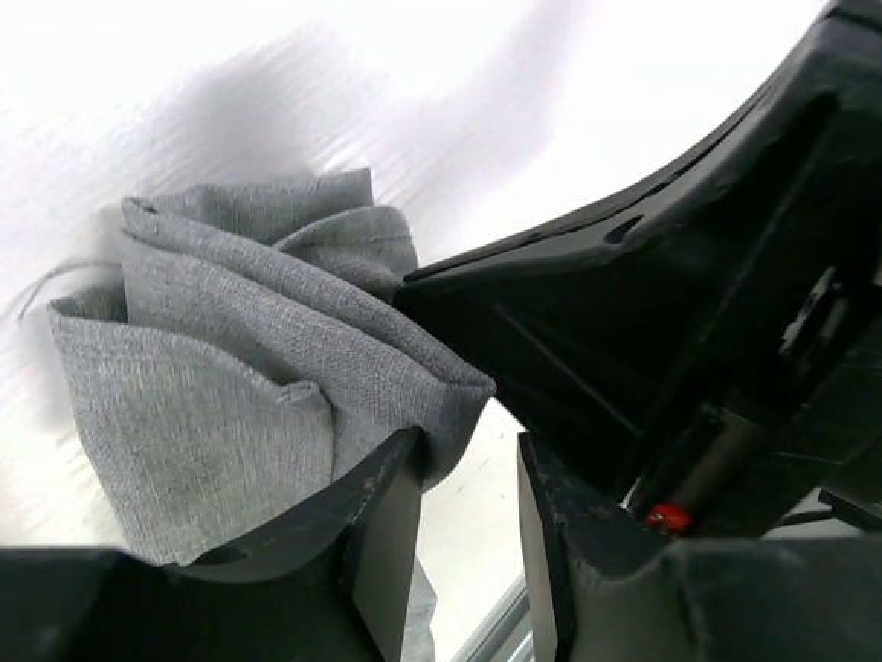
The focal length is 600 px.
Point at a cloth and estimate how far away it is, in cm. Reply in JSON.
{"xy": [249, 362], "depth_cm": 15.1}
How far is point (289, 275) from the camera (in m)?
0.14
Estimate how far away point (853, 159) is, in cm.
7.5
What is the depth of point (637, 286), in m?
0.11
